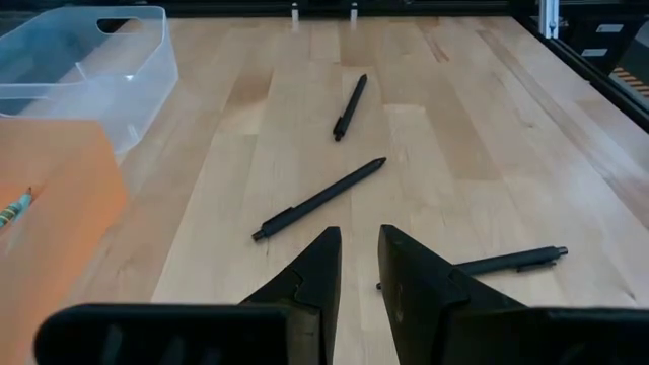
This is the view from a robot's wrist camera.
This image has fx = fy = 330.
How far is the black pen at [294, 213] from where the picture was taken? 25.7 cm
Is the black pen at [294, 213] leftwards compared to the claw? Yes or no? yes
